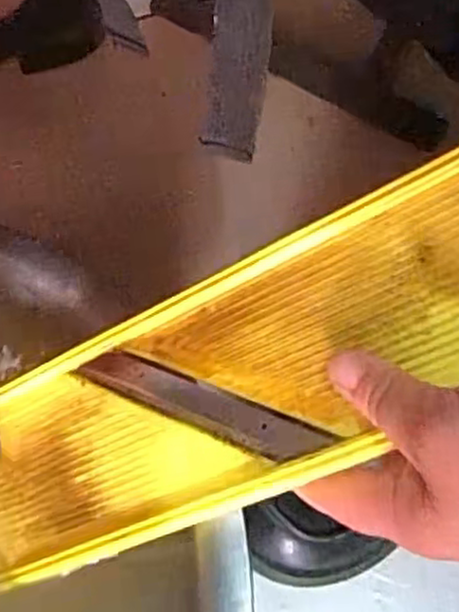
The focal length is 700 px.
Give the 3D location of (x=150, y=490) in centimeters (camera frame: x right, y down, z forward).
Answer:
(-3.6, 8.4, 33.4)

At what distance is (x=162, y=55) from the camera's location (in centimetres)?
61.2

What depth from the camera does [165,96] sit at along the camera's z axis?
0.619 meters

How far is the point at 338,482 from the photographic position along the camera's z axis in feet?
1.002

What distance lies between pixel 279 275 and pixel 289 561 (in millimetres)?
196

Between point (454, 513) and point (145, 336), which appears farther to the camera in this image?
point (145, 336)

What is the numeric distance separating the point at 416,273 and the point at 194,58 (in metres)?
0.398

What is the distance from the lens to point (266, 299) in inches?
12.55

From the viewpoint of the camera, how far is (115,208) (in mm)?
634

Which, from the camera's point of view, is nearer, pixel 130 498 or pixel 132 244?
pixel 130 498

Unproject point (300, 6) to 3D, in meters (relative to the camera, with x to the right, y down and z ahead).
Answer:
(0.058, -0.245, 0.553)

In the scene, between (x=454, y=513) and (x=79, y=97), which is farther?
(x=79, y=97)

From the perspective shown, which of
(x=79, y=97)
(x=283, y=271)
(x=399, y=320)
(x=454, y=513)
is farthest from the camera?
(x=79, y=97)

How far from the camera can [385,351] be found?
0.288 m

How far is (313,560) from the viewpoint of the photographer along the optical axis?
0.426 metres

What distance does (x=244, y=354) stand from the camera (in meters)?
0.323

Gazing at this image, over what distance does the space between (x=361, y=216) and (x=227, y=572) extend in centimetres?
17.4

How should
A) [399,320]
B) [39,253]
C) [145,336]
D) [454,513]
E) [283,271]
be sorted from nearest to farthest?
[454,513], [399,320], [283,271], [145,336], [39,253]

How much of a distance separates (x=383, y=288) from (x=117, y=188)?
39.3 centimetres

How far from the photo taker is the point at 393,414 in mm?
259

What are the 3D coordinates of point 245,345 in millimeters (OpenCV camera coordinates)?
(7, 17, 323)

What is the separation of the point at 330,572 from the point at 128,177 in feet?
1.219

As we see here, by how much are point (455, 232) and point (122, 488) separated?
7.60 inches
